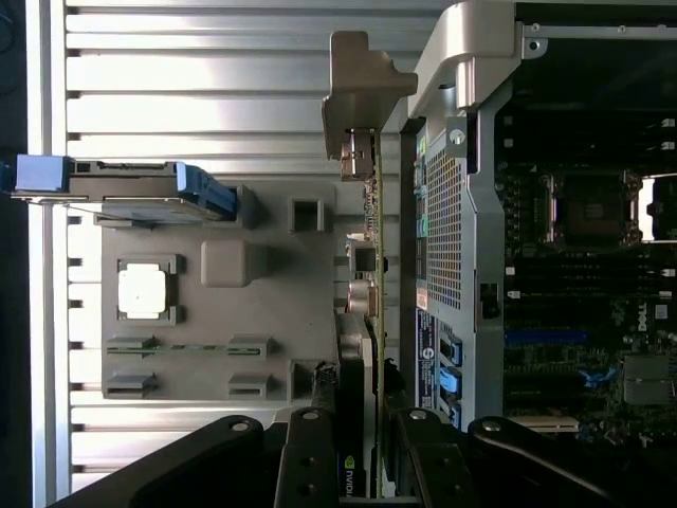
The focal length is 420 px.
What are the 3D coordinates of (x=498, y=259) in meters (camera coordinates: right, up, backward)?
(0.090, -0.001, -0.232)

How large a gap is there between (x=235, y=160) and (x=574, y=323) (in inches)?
13.95

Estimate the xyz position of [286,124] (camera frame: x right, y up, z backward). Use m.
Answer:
(-0.049, 0.128, -0.397)

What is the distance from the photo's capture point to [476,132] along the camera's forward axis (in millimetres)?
249

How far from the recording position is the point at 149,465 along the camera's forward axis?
82 mm

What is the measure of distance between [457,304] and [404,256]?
12.3cm

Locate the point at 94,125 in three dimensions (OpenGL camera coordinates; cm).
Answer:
(-23.3, 12.8, -39.5)

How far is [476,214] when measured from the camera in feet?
0.760

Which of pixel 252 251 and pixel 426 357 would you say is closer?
pixel 252 251

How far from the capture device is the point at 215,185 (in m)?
0.291

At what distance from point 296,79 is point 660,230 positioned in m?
0.372

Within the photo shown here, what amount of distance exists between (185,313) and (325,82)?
0.256 metres

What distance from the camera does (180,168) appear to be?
0.232 metres

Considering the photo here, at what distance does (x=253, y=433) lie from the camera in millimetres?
96

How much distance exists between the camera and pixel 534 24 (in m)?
0.233

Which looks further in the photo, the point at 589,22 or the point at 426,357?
the point at 426,357

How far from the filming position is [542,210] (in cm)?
38.4

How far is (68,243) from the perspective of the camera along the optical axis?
0.396 metres

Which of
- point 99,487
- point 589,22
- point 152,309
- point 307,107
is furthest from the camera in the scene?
point 307,107

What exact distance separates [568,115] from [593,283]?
6.18 inches

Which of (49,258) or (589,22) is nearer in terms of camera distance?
(589,22)

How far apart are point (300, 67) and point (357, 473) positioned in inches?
14.49

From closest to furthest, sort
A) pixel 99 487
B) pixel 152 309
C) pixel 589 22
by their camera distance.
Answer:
pixel 99 487 < pixel 589 22 < pixel 152 309
